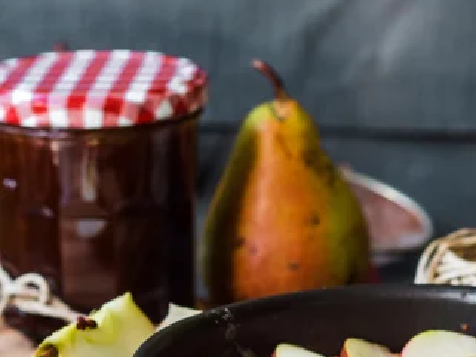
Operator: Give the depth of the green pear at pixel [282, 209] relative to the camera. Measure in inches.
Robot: about 35.6 in
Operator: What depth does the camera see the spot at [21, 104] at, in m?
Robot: about 0.864 m
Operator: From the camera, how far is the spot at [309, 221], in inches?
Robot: about 35.6 in
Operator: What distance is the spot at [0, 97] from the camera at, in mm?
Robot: about 871 mm
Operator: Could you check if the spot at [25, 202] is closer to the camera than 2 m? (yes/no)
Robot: yes
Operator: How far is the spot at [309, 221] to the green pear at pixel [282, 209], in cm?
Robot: about 1.3 cm
